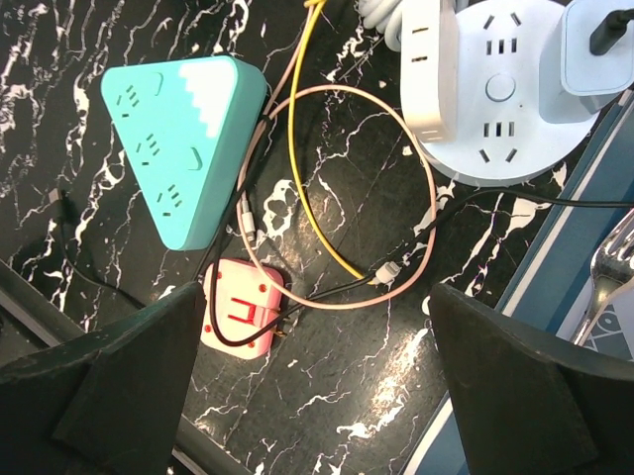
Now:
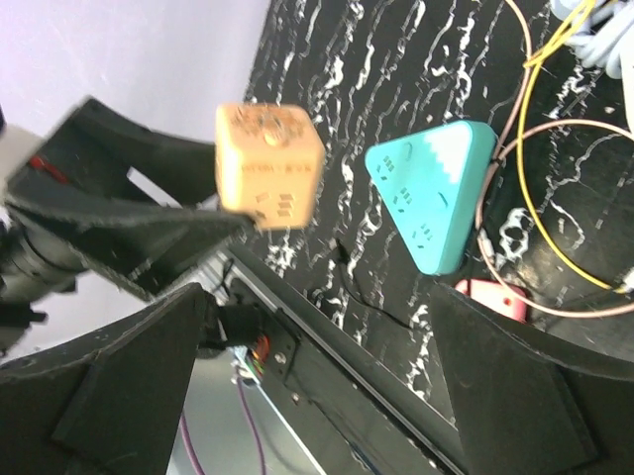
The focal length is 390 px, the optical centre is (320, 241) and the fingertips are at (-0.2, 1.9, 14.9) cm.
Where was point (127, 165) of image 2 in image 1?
out of view
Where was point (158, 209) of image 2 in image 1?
out of view
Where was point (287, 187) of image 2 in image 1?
out of view
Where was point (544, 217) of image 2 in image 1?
[309, 192]
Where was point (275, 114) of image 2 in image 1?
out of view
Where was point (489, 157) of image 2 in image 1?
[258, 112]
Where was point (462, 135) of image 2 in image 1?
[224, 75]
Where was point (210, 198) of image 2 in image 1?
out of view
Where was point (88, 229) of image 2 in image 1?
out of view
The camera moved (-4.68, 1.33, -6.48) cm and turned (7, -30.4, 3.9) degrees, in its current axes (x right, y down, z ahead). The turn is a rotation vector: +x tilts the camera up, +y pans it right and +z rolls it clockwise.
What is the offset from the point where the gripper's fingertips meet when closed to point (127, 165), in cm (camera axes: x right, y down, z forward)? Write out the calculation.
In image 1: out of view, so can't triangulate
Depth by eye ≈ 26.6 cm
Right of the camera ≈ -13.4 cm
Down from the camera ≈ -5.2 cm
Offset = (right, down, depth) - fingertips = (-13.4, -5.2, 26.6) - (-0.2, 1.9, 14.9) = (-13.2, -7.1, 11.7) cm
Would the fingertips close on that exact spot? no
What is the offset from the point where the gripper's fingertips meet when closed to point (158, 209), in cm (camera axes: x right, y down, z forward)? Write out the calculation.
In image 1: out of view, so can't triangulate
Depth by eye ≈ 21.3 cm
Right of the camera ≈ -9.0 cm
Down from the camera ≈ -1.8 cm
Offset = (right, down, depth) - fingertips = (-9.0, -1.8, 21.3) - (-0.2, 1.9, 14.9) = (-8.8, -3.7, 6.4) cm
Would the fingertips close on that exact spot? no
